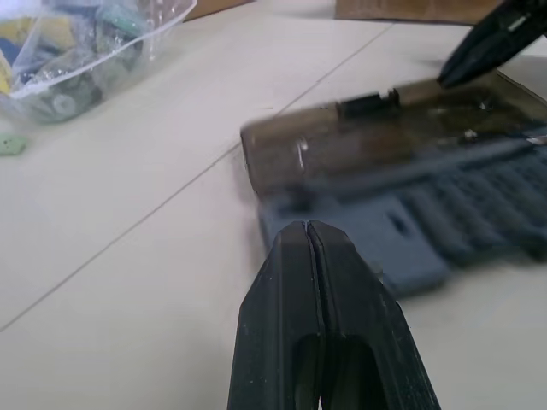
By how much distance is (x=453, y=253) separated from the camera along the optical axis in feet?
0.526

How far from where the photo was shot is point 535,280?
0.504ft

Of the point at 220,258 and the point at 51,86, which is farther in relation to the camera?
the point at 51,86

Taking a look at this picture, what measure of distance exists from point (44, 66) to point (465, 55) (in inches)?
14.44

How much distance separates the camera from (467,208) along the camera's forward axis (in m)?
0.175

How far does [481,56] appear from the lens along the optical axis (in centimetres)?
23.6

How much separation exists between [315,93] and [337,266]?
10.62 inches

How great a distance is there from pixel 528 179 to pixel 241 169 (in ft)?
0.576

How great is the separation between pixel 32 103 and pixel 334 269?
0.395m

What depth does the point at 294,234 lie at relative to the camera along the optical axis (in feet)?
0.264

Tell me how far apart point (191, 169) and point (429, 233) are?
174mm

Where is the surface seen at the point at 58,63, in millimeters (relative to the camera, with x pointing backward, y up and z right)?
(-322, 139, -207)

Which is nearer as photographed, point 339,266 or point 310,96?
point 339,266

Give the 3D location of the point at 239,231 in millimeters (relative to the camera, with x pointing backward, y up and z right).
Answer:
(-205, -15, -20)

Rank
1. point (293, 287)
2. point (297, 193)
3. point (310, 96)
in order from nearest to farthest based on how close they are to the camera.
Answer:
point (293, 287) → point (297, 193) → point (310, 96)

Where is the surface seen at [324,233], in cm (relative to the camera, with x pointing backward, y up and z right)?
(-8.0, -0.6, 1.2)

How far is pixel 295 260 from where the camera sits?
72 millimetres

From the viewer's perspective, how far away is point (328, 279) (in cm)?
6.7

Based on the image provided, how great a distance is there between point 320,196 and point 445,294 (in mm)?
82

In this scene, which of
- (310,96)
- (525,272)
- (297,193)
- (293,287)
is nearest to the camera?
(293,287)

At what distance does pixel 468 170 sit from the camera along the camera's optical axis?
18.9 cm

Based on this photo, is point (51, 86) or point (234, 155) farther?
point (51, 86)

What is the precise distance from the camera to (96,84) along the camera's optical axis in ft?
1.204
